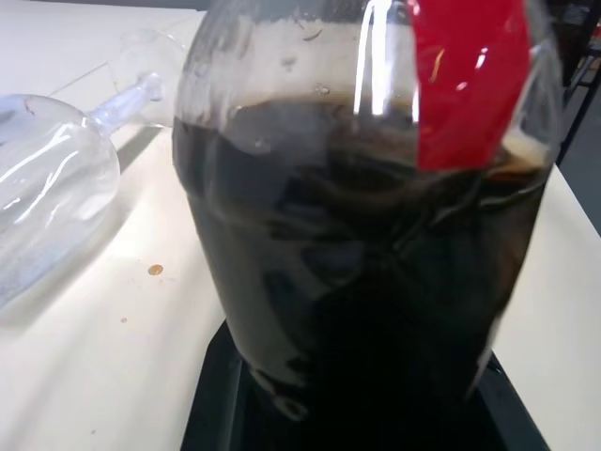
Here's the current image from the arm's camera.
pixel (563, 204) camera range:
20.7 cm
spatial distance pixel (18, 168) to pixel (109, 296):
6.5 cm
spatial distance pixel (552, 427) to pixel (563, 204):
13.4 cm
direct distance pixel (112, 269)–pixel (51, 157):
5.6 cm
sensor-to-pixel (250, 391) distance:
6.8 cm
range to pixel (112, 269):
16.9 cm
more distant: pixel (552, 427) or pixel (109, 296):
Pixel (109, 296)
